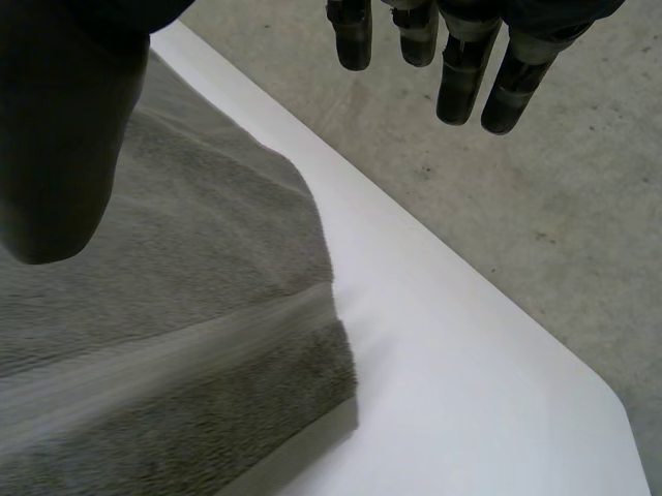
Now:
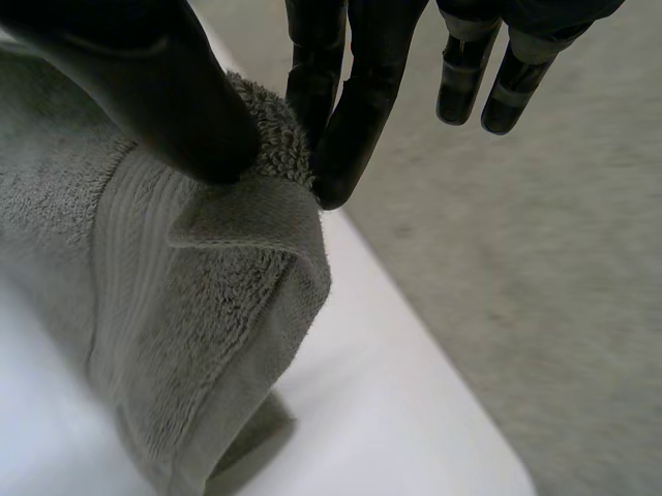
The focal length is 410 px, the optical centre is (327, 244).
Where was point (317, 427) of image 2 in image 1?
[427, 363]
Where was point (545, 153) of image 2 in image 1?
[560, 57]
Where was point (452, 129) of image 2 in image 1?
hidden
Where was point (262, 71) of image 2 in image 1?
[238, 46]
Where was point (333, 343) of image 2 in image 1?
[404, 286]
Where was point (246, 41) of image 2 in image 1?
[214, 19]
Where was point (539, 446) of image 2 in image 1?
[612, 352]
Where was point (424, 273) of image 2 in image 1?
[457, 210]
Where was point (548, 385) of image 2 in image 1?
[610, 289]
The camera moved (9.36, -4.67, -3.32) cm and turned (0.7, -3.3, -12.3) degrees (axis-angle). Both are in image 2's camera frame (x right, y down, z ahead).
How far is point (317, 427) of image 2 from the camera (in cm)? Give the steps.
In image 1: (427, 363)
Lens distortion: small
With the camera's turn undone = (427, 363) rotated by (-0.7, 3.3, 12.3) degrees = (424, 392)
Shift in x = 424 − 317 = 107 px
Pixels from centre = 424 − 327 = 97 px
Depth = (focal length × move right − pixels from centre × move ahead) / shift = (410 × 9.36 − 97 × (-3.32)) / 107 = (3837.6 − (-322.04)) / 107 = 4159.64 / 107 = 38.9 cm
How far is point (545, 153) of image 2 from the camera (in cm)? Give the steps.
In image 1: (560, 57)
Lens distortion: small
With the camera's turn undone = (560, 57) rotated by (-0.7, 3.3, 12.3) degrees = (627, 114)
Shift in x = 627 − 545 = 82 px
Pixels from centre = 627 − 327 = 300 px
Depth = (focal length × move right − pixels from centre × move ahead) / shift = (410 × 9.36 − 300 × (-3.32)) / 82 = (3837.6 − (-996)) / 82 = 4833.6 / 82 = 58.9 cm
